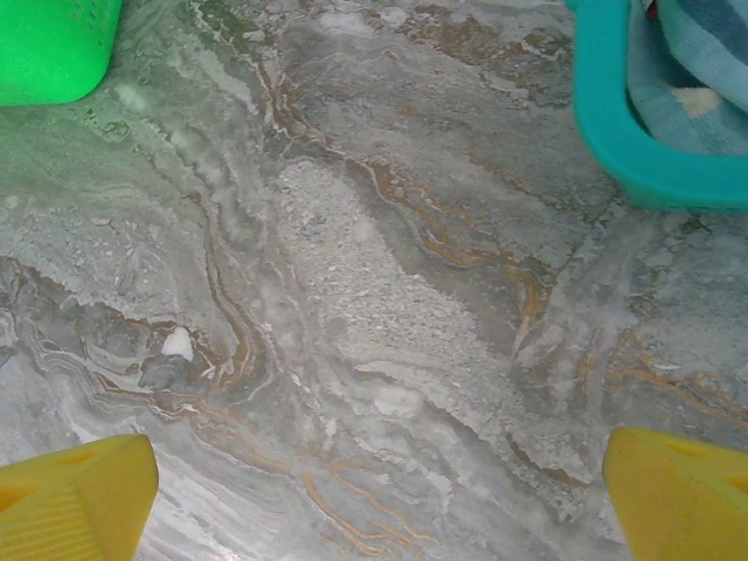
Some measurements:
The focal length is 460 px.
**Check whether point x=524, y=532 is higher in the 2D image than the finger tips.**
no

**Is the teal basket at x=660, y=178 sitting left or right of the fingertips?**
right

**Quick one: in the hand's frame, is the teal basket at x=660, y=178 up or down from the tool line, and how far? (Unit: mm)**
up 45

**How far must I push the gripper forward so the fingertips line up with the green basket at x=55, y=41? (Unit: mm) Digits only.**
238

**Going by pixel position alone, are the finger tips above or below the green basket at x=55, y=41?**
below

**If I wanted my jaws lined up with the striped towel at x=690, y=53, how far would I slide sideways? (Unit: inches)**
right 5.3

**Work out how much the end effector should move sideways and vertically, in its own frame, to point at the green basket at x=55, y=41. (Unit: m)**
left 0.192, up 0.086

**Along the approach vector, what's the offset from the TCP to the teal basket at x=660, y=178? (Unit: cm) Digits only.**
5.1

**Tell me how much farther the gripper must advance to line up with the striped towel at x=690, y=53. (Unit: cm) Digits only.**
14.8

